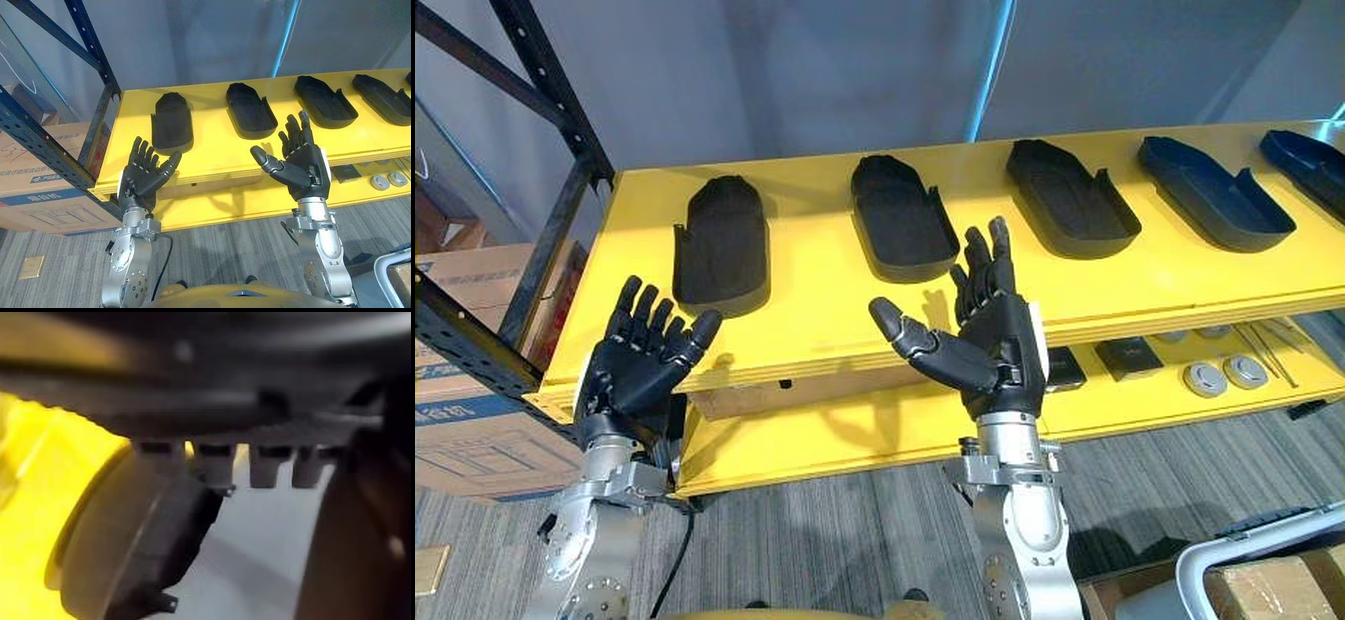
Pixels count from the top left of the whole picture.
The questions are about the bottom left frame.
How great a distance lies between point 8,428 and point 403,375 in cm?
14.8

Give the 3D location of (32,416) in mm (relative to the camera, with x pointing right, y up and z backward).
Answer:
(-71, 19, -169)

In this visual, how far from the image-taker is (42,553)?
0.23 m

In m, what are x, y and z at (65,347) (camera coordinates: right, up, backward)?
(-0.018, 0.015, -0.053)

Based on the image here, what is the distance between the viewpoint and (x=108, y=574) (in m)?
0.22

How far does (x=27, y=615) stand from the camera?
0.25 meters

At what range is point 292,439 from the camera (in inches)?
3.19

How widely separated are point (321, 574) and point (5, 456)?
0.14 m

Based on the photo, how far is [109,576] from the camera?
0.22 metres

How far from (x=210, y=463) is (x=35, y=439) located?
0.09 meters

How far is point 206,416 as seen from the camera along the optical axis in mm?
65

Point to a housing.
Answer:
[129, 550]

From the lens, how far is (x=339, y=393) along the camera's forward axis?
0.06 meters

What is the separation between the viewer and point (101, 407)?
0.07m
